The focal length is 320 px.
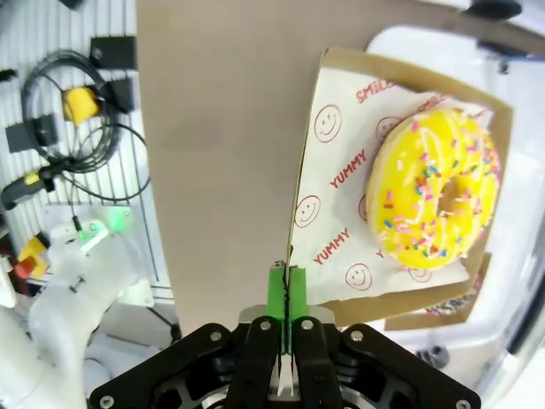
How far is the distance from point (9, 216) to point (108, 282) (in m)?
0.358

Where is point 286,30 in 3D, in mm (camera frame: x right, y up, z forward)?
(15, 183, 304)

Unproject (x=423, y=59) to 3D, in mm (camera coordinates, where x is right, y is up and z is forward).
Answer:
(162, 155, 293)

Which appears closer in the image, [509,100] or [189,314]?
[509,100]

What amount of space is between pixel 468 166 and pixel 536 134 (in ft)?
1.016

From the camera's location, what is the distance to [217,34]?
31.0cm

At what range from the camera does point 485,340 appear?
1.439 ft

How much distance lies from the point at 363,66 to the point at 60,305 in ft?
1.637

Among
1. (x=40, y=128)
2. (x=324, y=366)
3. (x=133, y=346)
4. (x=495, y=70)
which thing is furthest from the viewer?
(x=133, y=346)

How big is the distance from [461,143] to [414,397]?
0.374 ft

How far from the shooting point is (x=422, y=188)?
0.131 m

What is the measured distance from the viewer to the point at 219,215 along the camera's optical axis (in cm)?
39.5

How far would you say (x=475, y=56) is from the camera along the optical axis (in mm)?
279

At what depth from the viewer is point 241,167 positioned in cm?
36.9

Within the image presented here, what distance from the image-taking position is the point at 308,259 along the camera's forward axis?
6.36 inches

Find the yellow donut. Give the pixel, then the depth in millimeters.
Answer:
[437,198], 137 millimeters

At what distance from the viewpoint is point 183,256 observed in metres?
0.424

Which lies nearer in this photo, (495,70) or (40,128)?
(495,70)
